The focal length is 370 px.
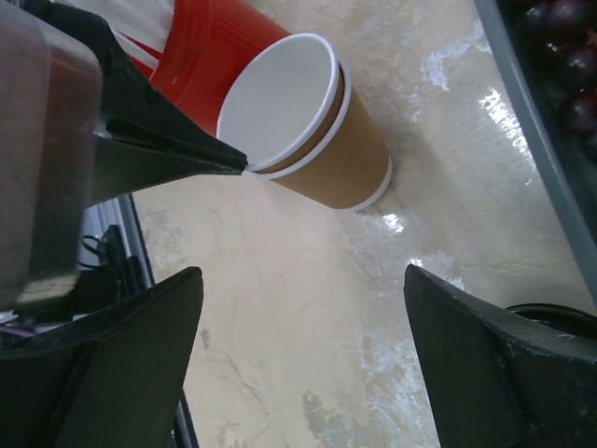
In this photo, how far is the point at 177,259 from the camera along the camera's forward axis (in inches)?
18.22

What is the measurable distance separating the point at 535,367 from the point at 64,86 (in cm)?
8.7

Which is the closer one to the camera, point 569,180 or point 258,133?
point 569,180

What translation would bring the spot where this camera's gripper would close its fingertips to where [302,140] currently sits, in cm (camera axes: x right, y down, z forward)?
(0.0, -6.3, 3.8)

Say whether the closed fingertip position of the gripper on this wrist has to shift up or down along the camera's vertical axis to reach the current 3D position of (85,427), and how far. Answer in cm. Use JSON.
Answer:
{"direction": "down", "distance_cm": 2.1}

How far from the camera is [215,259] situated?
41.3cm

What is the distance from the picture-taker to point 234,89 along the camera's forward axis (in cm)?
23.6

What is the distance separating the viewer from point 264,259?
36.2cm

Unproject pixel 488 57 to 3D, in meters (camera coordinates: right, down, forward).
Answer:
(0.120, -0.113, 0.239)

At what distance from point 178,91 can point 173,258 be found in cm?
28.5

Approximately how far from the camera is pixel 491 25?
179 millimetres

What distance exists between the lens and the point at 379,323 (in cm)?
27.8

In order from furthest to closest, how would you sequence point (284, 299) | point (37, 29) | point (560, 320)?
point (284, 299) > point (560, 320) > point (37, 29)

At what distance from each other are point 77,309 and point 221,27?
42.5cm

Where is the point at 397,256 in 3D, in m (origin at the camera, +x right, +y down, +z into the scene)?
(0.068, 0.020, 0.272)

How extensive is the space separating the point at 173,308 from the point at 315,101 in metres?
0.141

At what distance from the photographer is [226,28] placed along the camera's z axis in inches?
8.97

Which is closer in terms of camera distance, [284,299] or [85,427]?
[85,427]

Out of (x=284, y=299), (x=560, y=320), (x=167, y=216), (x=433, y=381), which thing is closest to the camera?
(x=433, y=381)

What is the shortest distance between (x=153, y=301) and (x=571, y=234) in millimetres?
165

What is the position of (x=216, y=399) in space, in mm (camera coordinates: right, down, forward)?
(-97, 184, 397)

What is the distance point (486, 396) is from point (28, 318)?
0.497 m

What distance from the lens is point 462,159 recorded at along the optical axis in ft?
0.807

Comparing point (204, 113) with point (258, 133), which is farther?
point (204, 113)

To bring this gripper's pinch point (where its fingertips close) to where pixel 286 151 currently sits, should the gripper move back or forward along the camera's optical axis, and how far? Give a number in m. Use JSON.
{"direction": "forward", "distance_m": 0.040}

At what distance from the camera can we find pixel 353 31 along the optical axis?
0.310 metres

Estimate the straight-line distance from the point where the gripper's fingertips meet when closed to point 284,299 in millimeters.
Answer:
198
